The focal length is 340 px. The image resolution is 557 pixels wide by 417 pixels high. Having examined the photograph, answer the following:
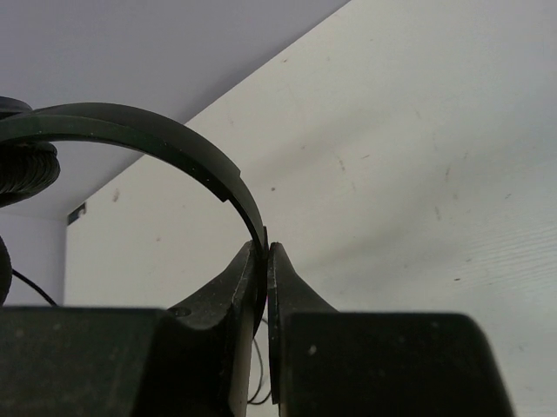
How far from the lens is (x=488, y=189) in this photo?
328 millimetres

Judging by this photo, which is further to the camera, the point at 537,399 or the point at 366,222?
the point at 366,222

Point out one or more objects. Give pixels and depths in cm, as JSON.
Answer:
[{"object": "headband", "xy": [175, 143], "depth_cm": 11.2}]

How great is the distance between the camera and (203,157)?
11.5cm

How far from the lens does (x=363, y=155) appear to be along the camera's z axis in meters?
0.418

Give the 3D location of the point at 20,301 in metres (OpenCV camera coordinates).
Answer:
(-0.630, 0.213, 0.822)

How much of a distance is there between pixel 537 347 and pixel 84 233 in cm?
92.2

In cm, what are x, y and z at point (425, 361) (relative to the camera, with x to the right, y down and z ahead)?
(1.4, 1.4, 3.1)

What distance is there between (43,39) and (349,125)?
43.0 centimetres

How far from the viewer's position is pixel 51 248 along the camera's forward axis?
917 millimetres

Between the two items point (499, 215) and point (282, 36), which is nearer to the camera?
point (499, 215)

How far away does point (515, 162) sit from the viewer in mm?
318

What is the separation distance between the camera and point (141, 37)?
1.590 feet

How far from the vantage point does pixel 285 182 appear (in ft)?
1.598

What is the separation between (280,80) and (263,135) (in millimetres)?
90

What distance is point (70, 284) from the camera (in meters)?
0.862

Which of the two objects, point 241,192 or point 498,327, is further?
point 498,327

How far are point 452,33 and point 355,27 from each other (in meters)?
0.134
